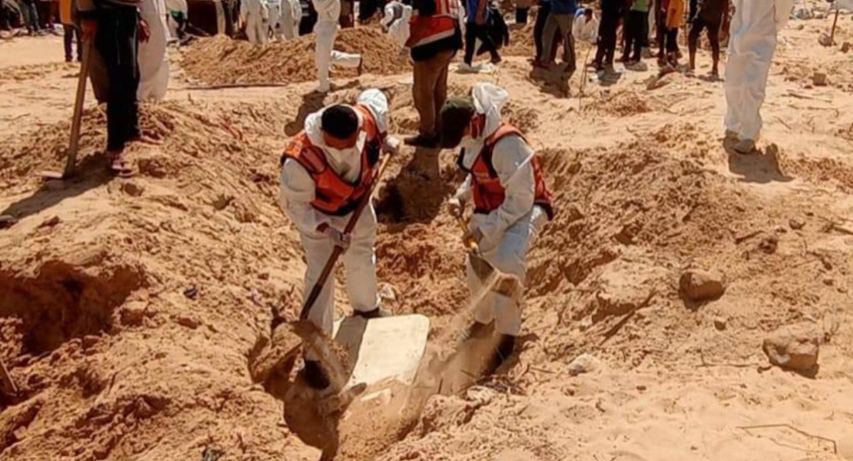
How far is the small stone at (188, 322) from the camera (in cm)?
457.8
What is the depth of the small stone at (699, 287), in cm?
464.5
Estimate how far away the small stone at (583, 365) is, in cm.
416.0
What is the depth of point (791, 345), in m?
3.92
